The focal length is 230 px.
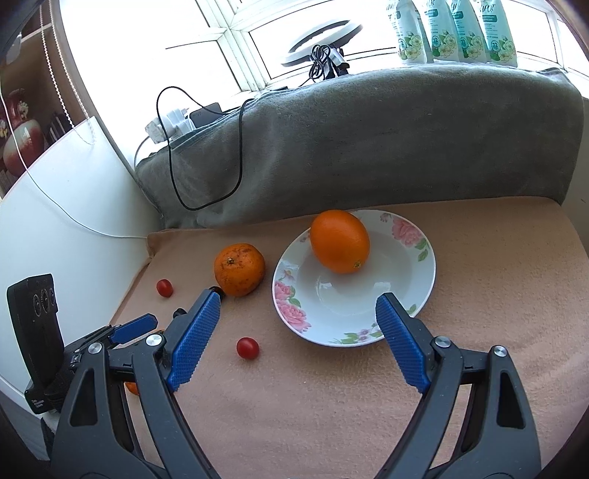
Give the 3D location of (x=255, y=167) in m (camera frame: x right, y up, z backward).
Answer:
(-0.055, 0.101, -0.305)

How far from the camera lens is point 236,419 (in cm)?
17.6

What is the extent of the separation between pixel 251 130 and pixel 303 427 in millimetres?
338

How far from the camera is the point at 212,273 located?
0.362 metres

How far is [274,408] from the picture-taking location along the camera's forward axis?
17.7 centimetres

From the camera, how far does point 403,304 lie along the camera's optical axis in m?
0.190

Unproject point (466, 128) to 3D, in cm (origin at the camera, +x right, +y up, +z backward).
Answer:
(19.0, 12.1, -17.5)

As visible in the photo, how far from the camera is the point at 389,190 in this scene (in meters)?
0.274

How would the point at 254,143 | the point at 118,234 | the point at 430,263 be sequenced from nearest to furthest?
the point at 430,263, the point at 254,143, the point at 118,234

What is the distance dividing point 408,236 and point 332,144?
0.446 ft

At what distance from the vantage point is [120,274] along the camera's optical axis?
16.08 inches

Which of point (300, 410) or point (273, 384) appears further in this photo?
point (273, 384)

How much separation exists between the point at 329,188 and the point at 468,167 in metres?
0.187

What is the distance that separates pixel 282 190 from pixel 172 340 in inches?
10.02

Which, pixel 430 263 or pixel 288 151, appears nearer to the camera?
pixel 430 263

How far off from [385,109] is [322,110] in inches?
2.71

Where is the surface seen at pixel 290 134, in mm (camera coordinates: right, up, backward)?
(-5, 121, -245)

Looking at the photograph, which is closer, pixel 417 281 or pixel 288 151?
pixel 417 281

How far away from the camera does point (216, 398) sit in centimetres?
20.1

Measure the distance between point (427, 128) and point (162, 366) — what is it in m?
0.285

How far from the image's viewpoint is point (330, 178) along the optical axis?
0.277 meters

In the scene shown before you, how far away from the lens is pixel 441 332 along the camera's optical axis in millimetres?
167

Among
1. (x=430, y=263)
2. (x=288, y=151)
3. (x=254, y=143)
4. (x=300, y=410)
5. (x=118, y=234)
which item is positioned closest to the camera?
(x=300, y=410)
